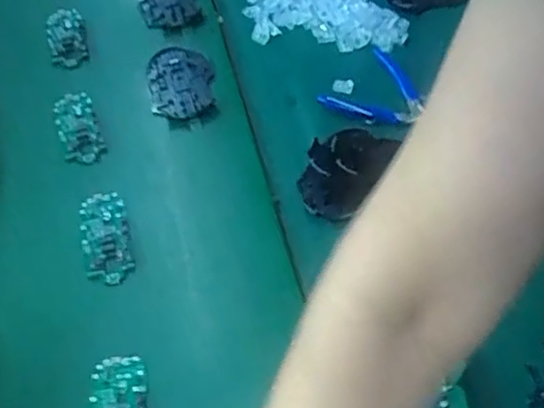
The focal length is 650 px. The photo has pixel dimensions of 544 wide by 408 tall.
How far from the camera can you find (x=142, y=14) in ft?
2.687

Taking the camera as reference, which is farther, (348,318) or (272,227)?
(272,227)

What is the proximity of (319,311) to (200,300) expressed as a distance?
1.064ft

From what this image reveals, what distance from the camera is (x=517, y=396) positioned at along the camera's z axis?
512 millimetres

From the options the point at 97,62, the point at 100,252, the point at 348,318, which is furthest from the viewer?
the point at 97,62

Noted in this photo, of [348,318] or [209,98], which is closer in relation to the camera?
[348,318]

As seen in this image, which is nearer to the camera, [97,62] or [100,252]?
[100,252]

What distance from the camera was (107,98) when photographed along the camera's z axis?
723 mm

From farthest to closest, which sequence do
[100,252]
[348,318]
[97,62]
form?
[97,62] > [100,252] > [348,318]

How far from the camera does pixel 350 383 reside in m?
0.318

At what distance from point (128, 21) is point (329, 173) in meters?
0.382

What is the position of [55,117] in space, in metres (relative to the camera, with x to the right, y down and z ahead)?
(-0.238, -0.095, 0.714)

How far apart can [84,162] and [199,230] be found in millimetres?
148

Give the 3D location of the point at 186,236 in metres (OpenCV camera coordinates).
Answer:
(-0.083, 0.031, 0.628)

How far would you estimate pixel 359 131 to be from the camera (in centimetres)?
66.2

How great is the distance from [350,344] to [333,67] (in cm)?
46.9

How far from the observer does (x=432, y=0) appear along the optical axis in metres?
0.785

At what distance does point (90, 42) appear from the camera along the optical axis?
31.32 inches

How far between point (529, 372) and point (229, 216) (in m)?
0.302

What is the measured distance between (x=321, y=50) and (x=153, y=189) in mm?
255

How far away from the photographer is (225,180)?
66.7 cm

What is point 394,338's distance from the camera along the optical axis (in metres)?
0.314

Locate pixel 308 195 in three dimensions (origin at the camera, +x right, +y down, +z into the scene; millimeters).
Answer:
(34, -8, 613)
